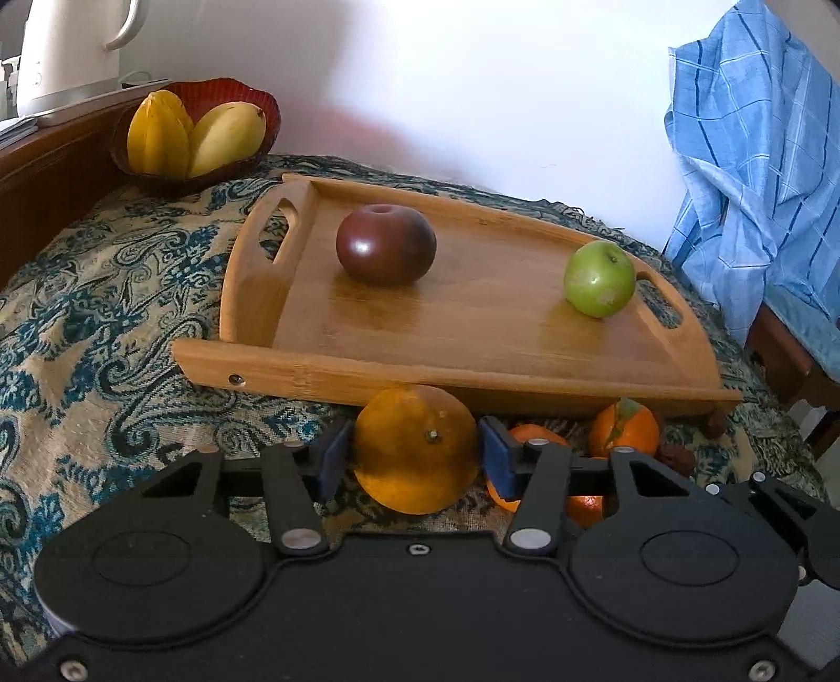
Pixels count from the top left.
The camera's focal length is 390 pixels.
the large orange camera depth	128 mm
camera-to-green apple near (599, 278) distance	265 mm
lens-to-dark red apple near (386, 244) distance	236 mm
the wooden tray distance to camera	183 mm
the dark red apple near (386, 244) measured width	66 mm
